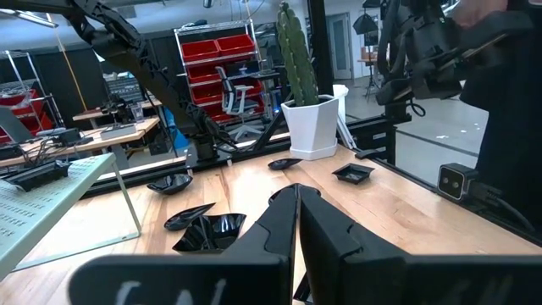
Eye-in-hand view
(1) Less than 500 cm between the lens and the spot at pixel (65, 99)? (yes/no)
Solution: yes
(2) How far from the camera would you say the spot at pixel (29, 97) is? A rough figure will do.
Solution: 290 cm
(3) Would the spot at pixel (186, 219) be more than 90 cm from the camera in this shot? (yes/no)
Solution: no
